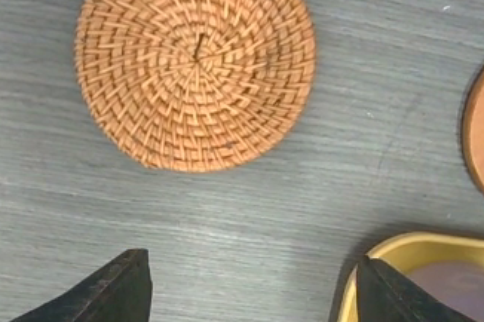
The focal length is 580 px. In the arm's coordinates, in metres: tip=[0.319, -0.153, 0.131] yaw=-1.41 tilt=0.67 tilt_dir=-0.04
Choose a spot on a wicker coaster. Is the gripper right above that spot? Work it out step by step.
Wicker coaster: at (195, 42)
Where the gripper would land: (214, 179)
Error right in the picture ≈ -0.008 m
Error up in the picture ≈ 0.059 m
Picture right, in the arm's axes = (cos(yaw), sin(yaw)) = (cos(-1.41), sin(-1.41)) = (0.160, -0.987)
Picture up, in the arm's axes = (-sin(yaw), cos(yaw)) = (0.987, 0.160)
Move = error right · picture right + error up · picture up = -0.008 · (0.160, -0.987) + 0.059 · (0.987, 0.160) = (0.057, 0.017) m
Goal = tip + move = (0.319, -0.153) + (0.057, 0.017) = (0.376, -0.136) m
Distance to move = √(0.057² + 0.017²) = 0.059 m
Lined up (within 0.02 m)? 0.059 ≥ 0.02, so no
